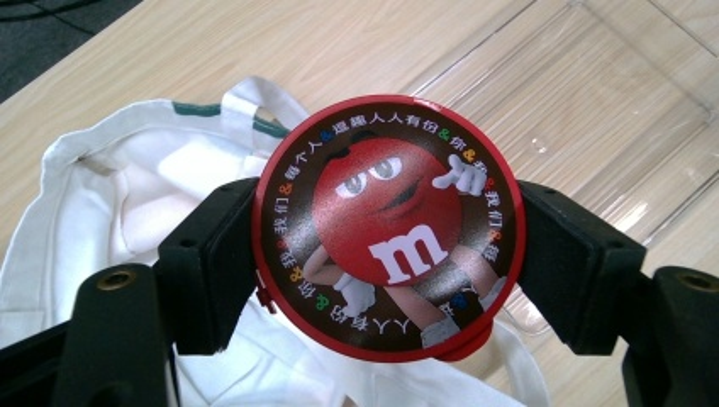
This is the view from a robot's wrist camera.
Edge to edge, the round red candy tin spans 2.6 in.
